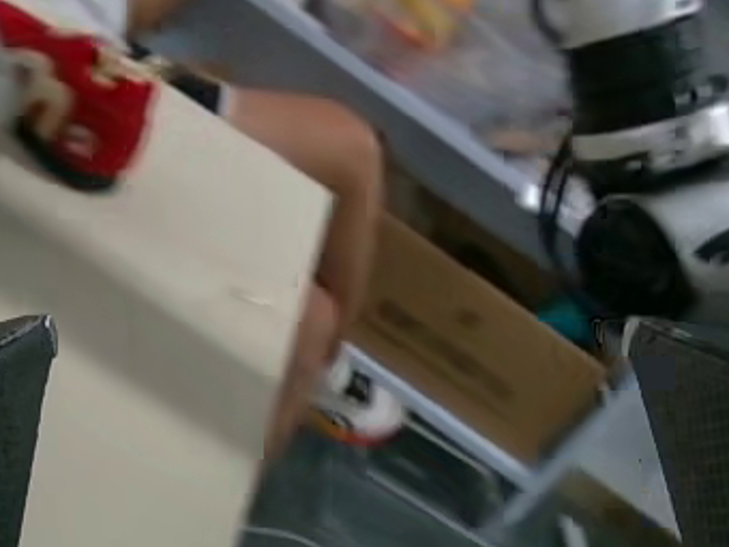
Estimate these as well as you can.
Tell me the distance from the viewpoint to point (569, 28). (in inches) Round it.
16 in
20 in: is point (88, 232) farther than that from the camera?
no
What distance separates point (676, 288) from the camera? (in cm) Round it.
41 cm
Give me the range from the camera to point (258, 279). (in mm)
519 mm
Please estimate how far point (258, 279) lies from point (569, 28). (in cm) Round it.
23 cm
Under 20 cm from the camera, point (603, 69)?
no
